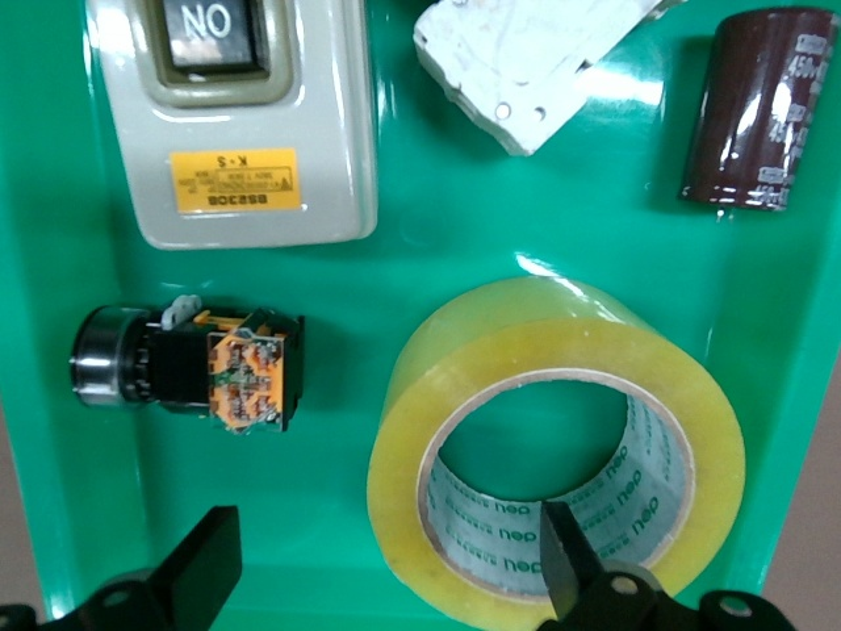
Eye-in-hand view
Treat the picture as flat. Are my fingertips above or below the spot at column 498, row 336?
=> Below.
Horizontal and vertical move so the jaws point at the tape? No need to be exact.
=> 85 mm to the right, 2 mm up.
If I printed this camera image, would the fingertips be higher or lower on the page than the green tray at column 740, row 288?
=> Lower.
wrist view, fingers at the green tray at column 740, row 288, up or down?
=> Up.
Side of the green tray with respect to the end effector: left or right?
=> Right.
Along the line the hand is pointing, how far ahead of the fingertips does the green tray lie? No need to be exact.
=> 15 mm.
